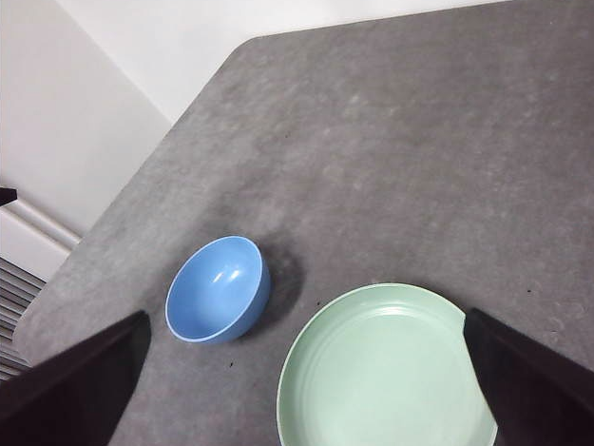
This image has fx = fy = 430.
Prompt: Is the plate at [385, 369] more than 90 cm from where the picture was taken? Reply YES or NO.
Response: NO

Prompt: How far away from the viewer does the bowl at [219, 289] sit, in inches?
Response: Close to 22.1 in.

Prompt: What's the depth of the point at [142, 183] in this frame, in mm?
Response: Depth: 845 mm.

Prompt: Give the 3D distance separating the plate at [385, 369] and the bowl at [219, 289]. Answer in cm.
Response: Somewhere around 24.9 cm.

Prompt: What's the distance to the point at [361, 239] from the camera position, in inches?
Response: I'd estimate 20.0 in.

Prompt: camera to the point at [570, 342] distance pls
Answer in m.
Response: 0.345 m.

